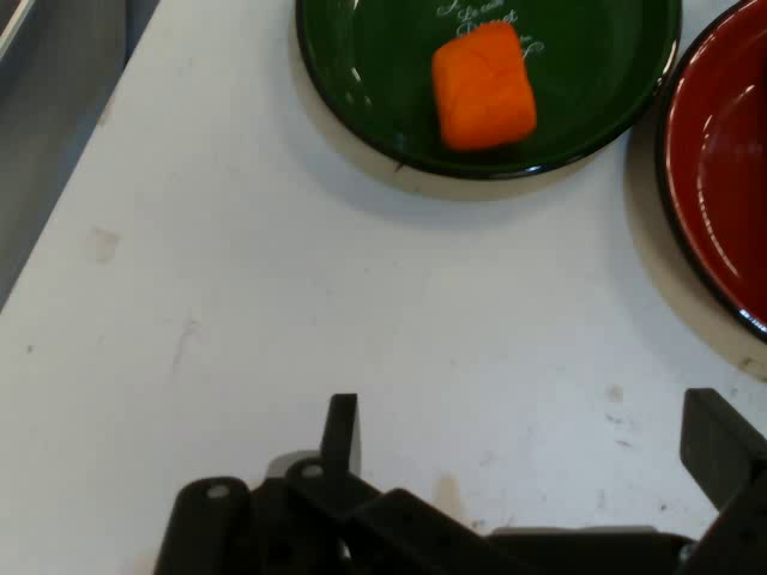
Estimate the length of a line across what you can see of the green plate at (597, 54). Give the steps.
Physical size ≈ 19.0 cm
Edges: (318, 89), (657, 89)
Size in the image = 657 - 318 = 339 px
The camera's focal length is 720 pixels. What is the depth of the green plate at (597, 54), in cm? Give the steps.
Distance = focal length * physical size / size in the image = 720 * 19.0 / 339 = 40.4 cm
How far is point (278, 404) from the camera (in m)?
0.402
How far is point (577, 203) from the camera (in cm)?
42.5
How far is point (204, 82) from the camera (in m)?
0.461
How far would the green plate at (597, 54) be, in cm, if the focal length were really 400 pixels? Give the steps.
Distance = focal length * physical size / size in the image = 400 * 19.0 / 339 = 22.4 cm
